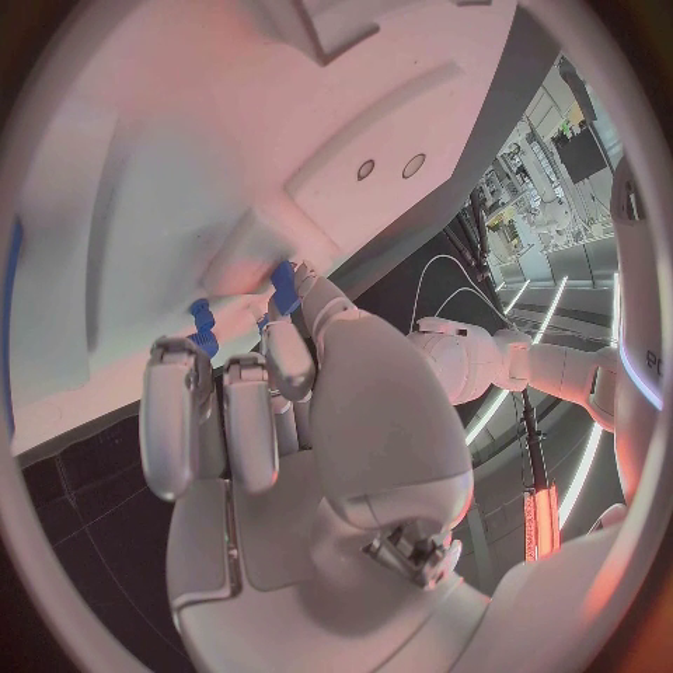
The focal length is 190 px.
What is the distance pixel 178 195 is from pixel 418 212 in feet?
0.954

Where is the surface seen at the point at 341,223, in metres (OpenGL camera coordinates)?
(0.009, 0.068, -0.133)

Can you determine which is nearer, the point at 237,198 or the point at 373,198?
the point at 237,198

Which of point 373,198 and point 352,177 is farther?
point 373,198

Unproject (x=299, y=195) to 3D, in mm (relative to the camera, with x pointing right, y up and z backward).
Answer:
(-15, 56, -84)

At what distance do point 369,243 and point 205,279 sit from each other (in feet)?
0.664

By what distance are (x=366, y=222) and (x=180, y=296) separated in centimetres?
15.5

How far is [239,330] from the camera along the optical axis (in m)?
0.202

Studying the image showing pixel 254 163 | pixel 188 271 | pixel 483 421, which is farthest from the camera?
pixel 483 421

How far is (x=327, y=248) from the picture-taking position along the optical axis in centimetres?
16.6

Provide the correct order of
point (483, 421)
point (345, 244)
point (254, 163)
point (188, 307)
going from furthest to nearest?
point (483, 421), point (345, 244), point (188, 307), point (254, 163)

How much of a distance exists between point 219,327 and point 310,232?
111 millimetres

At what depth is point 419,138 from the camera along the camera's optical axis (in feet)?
0.279

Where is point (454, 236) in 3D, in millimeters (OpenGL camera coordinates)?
(445, 285, -553)

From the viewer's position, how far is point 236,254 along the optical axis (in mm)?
92

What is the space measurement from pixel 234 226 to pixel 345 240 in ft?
0.347

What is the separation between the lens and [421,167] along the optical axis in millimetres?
117

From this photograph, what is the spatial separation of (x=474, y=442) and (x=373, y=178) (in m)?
3.387

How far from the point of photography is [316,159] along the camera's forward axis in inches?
2.93

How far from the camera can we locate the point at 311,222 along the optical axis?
0.120m

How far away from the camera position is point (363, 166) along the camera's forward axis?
8.9cm

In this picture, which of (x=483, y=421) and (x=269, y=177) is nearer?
(x=269, y=177)

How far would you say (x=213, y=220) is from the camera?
0.070 meters
